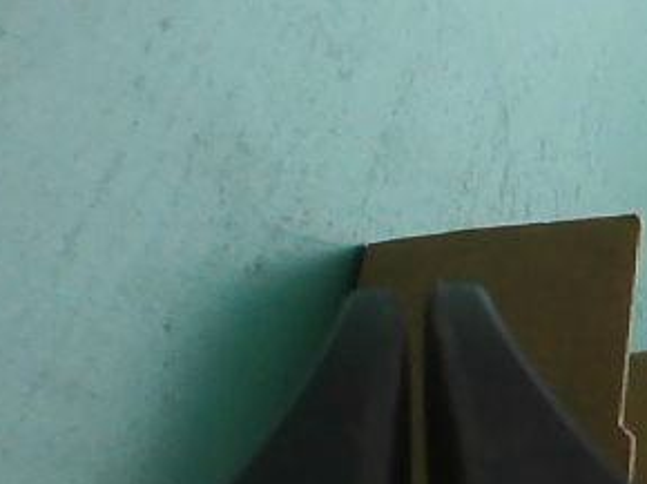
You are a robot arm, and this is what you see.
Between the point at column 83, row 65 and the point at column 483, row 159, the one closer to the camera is the point at column 83, row 65.
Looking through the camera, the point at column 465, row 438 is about 8.8 cm away.
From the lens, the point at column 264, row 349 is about 34.5 cm away.
